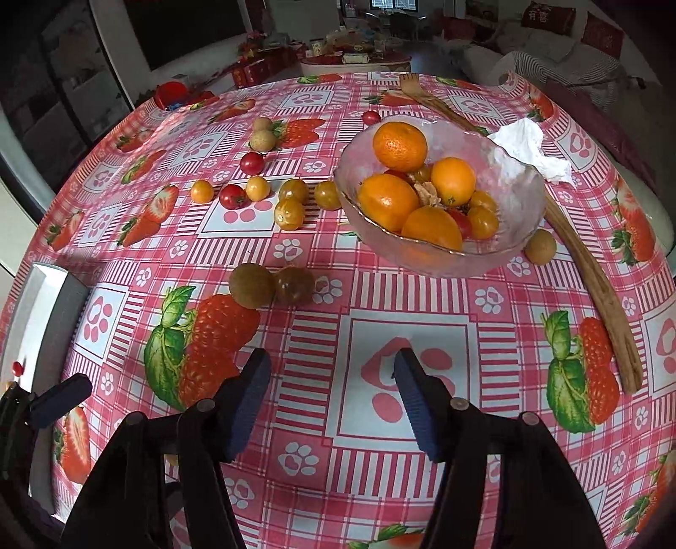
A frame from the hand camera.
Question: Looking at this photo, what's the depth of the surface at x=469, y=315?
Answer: 12.9 centimeters

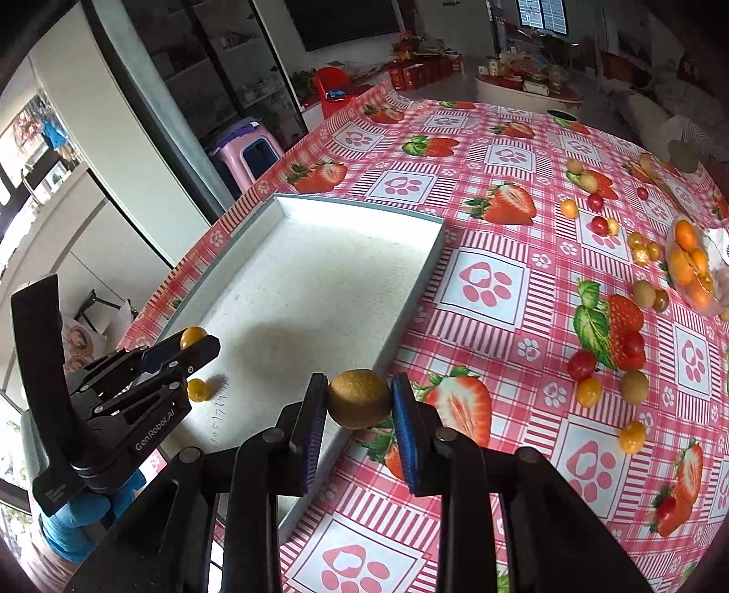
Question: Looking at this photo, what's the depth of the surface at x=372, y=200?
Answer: 31.6 centimeters

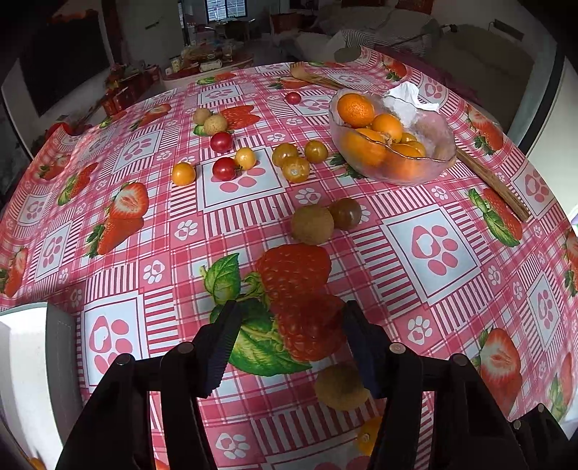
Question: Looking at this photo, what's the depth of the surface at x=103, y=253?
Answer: 14.5 centimeters

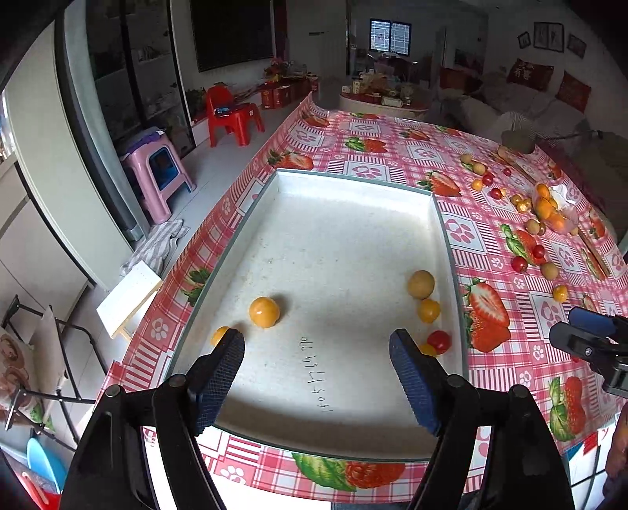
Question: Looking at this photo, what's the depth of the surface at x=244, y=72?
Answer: 217.2 centimeters

